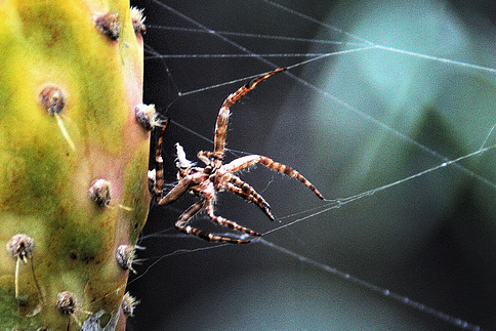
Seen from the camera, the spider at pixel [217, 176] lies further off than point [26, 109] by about 0.030 metres.
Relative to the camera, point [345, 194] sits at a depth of 0.180 metres.
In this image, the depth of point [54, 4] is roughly 0.107 metres.
